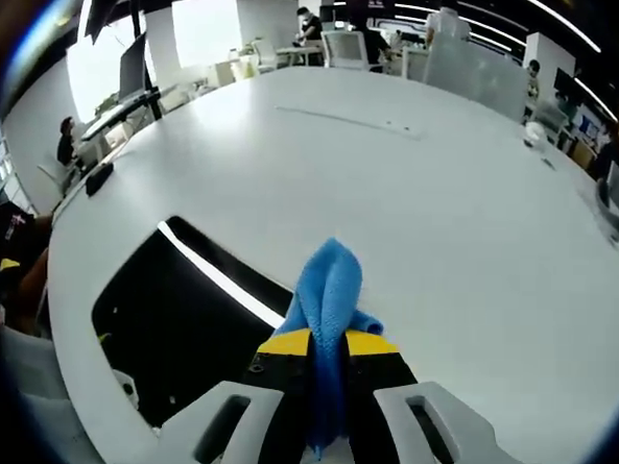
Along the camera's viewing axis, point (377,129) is 12.4 inches out.
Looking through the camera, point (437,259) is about 6.3 inches away.
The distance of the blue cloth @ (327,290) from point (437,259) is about 4.2 inches.
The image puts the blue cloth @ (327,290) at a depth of 4.6 inches.
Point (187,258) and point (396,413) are 7.2 inches apart.
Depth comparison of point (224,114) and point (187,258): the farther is point (224,114).
